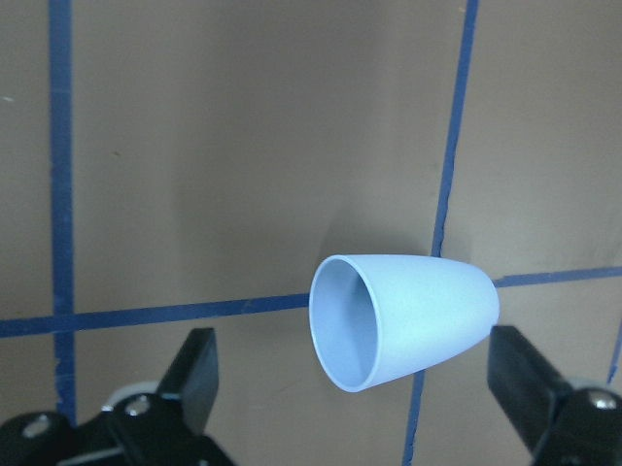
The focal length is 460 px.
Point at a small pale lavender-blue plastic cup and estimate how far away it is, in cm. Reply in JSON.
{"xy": [392, 316], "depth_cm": 23.5}
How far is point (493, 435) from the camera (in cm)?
40.6
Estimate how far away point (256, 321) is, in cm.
28.9
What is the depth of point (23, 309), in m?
0.235
